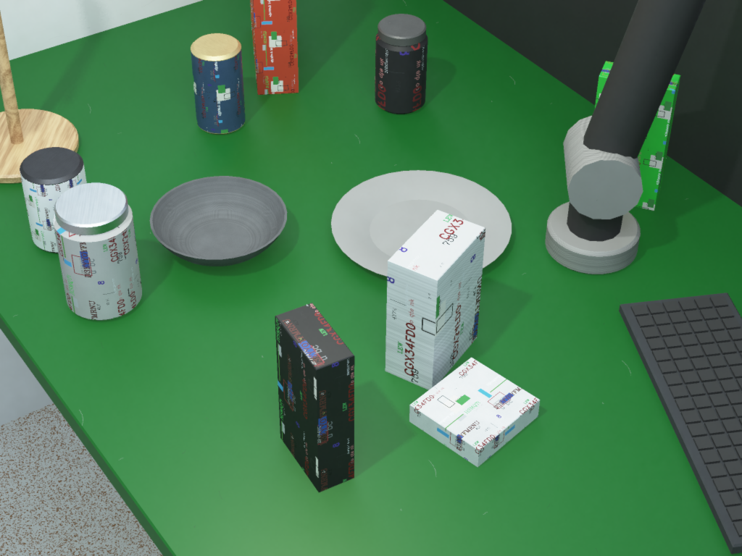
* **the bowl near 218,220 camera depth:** 1.75 meters.
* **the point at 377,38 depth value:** 1.89 meters.
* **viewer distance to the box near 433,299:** 1.44 meters.
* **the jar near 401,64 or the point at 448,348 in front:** The point at 448,348.
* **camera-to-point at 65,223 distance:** 1.53 meters.
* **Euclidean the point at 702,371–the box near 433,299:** 0.32 meters.
